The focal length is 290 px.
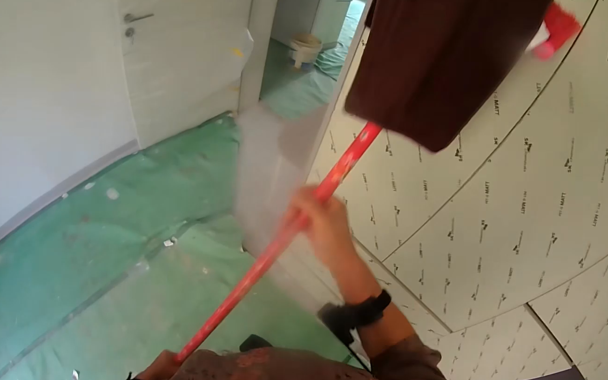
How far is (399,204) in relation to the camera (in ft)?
2.388

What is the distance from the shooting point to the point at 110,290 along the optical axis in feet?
4.067

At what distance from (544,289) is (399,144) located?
1.735 ft

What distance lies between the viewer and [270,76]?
2563 mm

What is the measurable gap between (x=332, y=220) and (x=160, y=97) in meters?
1.543

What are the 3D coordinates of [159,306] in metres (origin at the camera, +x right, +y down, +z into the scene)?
(-0.748, 0.598, 1.262)

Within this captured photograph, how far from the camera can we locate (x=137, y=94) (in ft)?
4.454

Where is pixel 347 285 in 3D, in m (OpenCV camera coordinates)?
(0.061, 0.134, 0.385)

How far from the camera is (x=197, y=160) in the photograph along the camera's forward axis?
1.811m

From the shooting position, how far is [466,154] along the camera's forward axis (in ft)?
1.753

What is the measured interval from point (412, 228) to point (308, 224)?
45.1 centimetres

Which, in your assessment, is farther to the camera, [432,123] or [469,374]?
[469,374]

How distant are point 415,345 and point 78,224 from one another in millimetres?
1832

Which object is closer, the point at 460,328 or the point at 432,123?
the point at 432,123

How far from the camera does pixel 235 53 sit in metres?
1.624

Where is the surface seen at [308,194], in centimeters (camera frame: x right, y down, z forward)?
(0.6, 0.7, 38.9)

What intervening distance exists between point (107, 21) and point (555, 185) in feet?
5.679

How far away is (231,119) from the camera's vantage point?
217.8 cm

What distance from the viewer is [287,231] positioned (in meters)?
0.409

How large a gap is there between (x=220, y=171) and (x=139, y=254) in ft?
2.464
